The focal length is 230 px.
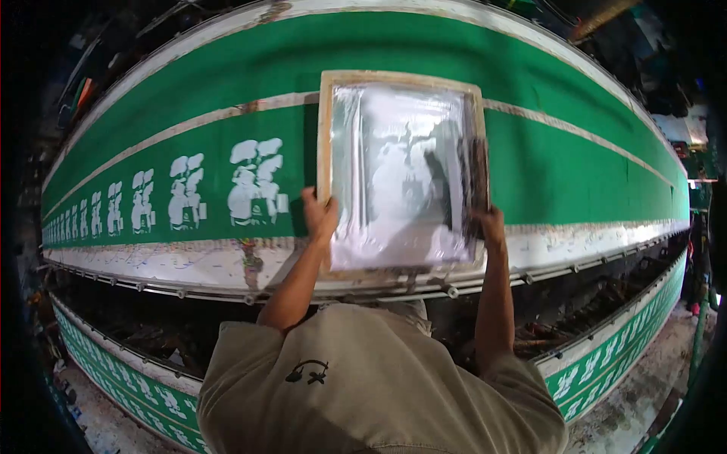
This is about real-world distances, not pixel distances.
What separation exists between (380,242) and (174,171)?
75.5cm

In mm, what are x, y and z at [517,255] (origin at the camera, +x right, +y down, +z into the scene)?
(493, 74, 673)

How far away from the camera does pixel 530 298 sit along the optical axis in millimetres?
1455

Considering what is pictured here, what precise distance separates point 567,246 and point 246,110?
4.129 feet

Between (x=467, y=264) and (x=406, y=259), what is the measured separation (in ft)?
0.590

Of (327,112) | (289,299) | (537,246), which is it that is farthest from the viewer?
(537,246)

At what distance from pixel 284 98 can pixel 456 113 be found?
1.725ft

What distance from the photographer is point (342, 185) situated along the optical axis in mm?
591

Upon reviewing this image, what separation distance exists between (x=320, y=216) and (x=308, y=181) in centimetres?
16.8

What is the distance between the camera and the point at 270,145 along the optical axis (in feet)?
1.989

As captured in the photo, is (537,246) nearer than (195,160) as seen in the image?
No

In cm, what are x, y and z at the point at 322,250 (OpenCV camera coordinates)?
(-11.0, 3.8, 51.0)

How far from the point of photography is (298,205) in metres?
0.617

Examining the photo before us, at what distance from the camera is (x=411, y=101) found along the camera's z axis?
0.566m

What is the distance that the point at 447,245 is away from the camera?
2.098ft

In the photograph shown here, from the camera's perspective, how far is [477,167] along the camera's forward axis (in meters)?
0.496

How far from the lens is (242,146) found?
0.587 meters

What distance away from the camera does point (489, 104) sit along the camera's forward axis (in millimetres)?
622

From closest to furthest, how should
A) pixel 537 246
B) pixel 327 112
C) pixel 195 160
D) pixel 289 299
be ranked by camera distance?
1. pixel 289 299
2. pixel 327 112
3. pixel 195 160
4. pixel 537 246

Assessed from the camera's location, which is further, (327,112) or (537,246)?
(537,246)

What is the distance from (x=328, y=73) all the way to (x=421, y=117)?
281mm

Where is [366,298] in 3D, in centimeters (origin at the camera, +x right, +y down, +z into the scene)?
(-1.2, 17.4, 61.2)

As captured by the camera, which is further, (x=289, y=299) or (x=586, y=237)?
(x=586, y=237)
